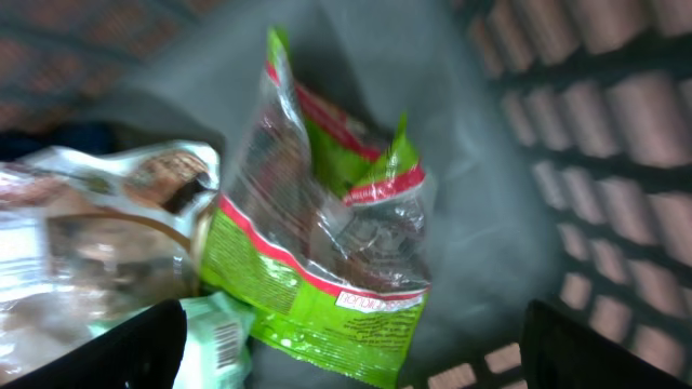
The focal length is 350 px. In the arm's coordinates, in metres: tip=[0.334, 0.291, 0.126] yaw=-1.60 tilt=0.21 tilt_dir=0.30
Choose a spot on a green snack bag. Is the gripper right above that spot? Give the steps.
Green snack bag: pixel (210, 309)
Where the gripper would land: (357, 219)
Offset right in the picture ≈ -0.077 m
Offset up in the picture ≈ -0.050 m
Picture right, in the arm's axes = (cos(yaw), sin(yaw)) = (cos(-1.60), sin(-1.60)) = (-0.029, -1.000)
Picture up, in the arm's axes = (-sin(yaw), cos(yaw)) = (1.000, -0.029)
Move = offset right · picture right + offset up · picture up = -0.077 · (-0.029, -1.000) + (-0.050) · (1.000, -0.029) = (-0.048, 0.078) m
Goal = tip + move = (0.334, 0.291) + (-0.048, 0.078) = (0.286, 0.369) m
Length of the move = √((-0.048)² + 0.078²) = 0.092 m
Lined up (within 0.02 m)? 0.092 ≥ 0.02, so no
